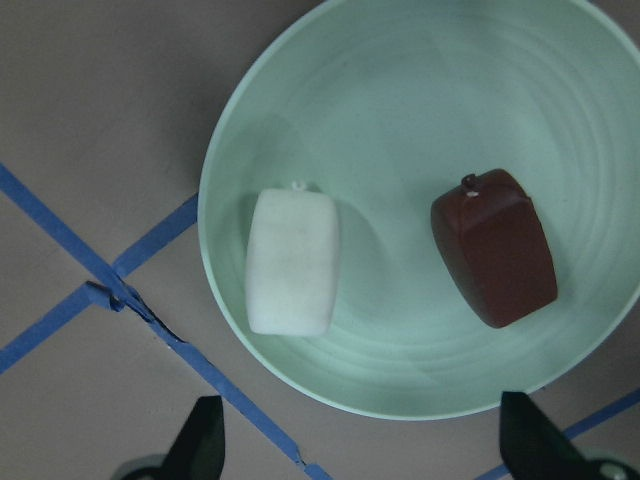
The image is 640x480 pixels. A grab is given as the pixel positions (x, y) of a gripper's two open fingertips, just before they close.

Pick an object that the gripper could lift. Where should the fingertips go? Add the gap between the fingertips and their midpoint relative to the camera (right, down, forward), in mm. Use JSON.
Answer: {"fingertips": [[415, 259], [542, 202]], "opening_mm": 59, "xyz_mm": [68, -4, 205]}

